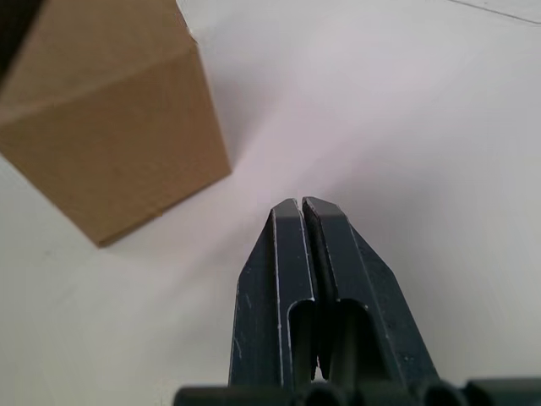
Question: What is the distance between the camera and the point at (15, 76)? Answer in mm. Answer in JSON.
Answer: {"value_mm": 83}

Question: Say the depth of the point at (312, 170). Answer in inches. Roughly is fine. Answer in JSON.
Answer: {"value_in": 5}

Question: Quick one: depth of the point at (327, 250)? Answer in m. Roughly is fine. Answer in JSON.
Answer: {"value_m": 0.07}

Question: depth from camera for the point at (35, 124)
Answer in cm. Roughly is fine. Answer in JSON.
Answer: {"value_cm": 9}

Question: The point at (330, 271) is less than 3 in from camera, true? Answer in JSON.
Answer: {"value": true}

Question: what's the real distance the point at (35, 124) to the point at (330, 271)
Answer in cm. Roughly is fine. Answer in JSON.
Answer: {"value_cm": 8}

